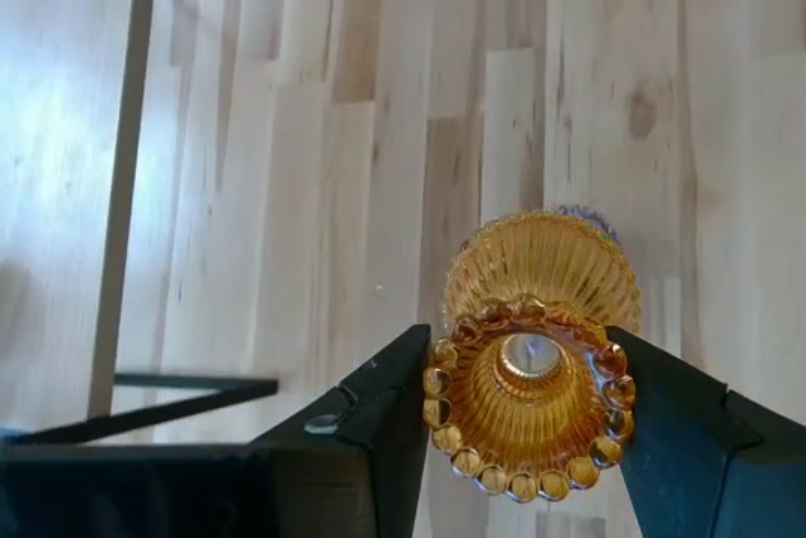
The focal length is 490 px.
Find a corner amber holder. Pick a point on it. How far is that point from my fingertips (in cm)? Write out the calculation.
Where the fingertips would meet: pixel (516, 358), depth ≈ 11.0 cm
Corner amber holder: pixel (533, 423), depth ≈ 9.1 cm
Ahead = object depth - fingertip depth = 9.1 - 11.0 = -1.9 cm
Right of the fingertips ≈ 0.1 cm
Down from the fingertips ≈ 0.9 cm
Total distance = √(ahead² + right² + down²) = √((-1.9)² + 0.1² + 0.9²) = 2.1 cm
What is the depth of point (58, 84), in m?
0.256
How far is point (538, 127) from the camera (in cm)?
34.2
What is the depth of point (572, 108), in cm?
33.8
